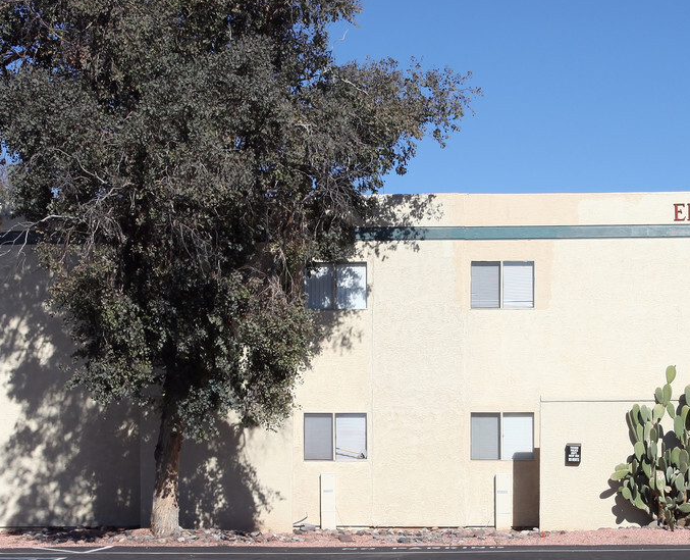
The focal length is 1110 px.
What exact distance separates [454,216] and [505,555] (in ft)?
25.5

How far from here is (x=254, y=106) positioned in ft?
61.6

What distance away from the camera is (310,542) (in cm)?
2145

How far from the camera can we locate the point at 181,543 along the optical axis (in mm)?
20920

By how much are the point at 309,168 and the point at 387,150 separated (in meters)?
1.77

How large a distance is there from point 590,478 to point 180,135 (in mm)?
10504

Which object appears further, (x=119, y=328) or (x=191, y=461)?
(x=191, y=461)

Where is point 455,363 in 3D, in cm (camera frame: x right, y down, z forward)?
(230, 175, 2315)

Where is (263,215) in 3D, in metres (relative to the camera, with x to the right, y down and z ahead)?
(-1.46, -1.16, 20.13)

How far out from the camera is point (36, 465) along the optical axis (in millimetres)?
23715

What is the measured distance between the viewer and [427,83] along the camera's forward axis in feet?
69.2

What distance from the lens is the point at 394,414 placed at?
23.2 m

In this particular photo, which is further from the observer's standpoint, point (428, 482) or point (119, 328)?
point (428, 482)

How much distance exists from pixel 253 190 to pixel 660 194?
29.6 ft

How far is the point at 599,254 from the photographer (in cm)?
2297

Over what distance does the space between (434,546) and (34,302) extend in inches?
387

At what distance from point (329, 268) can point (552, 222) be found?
15.8 feet

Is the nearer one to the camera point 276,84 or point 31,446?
point 276,84

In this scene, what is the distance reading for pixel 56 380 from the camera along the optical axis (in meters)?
23.6

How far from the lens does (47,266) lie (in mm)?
19599

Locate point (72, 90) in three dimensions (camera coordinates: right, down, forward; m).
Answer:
(-4.62, -3.23, 19.16)
